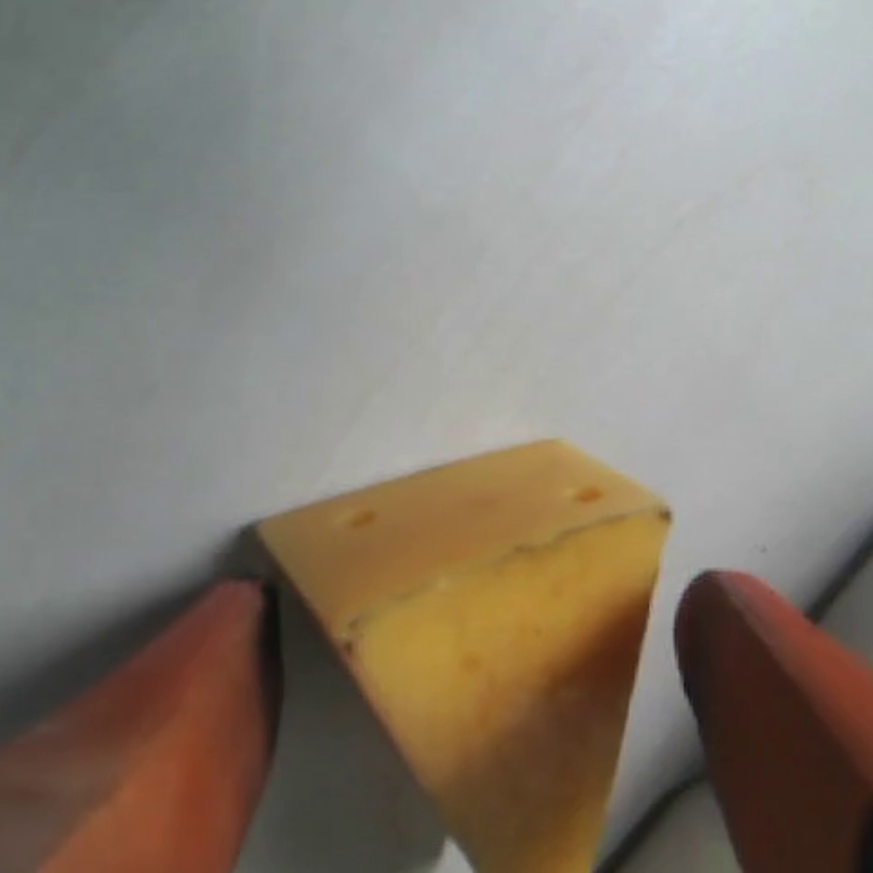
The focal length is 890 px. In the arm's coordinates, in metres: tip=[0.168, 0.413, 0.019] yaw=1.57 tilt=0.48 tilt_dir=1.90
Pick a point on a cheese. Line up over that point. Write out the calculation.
Cheese: pixel (466, 693)
Going straight down, the gripper lands at: (495, 636)
Offset right in the image ~ -0.009 m
Offset up in the image ~ -0.002 m
Image right, in the arm's axes = (cos(yaw), sin(yaw)) = (cos(1.57), sin(1.57)) = (0.001, 1.000)
Image up, in the arm's axes = (-sin(yaw), cos(yaw)) = (-1.000, 0.001)
Move = offset right * image right + offset up * image up = -0.009 * (0.001, 1.000) + (-0.002) * (-1.000, 0.001) = (0.002, -0.009) m
Goal = tip + move = (0.168, 0.413) + (0.002, -0.009) = (0.170, 0.404) m
Distance to move = sqrt(0.002**2 + (-0.009)**2) = 0.009 m
Lined up to begin with (within 0.02 m)? 0.009 < 0.02, so yes
